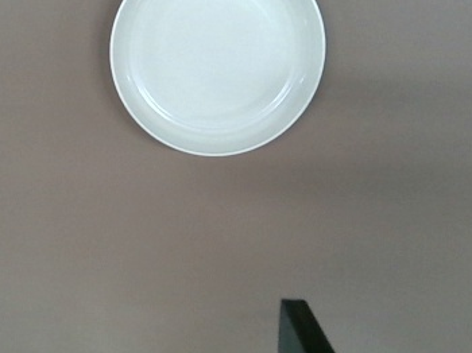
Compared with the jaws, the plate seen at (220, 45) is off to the right.
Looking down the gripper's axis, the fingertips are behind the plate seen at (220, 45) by 13.5 inches.
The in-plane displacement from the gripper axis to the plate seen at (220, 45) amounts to 2.6 inches right and 3.6 inches up.
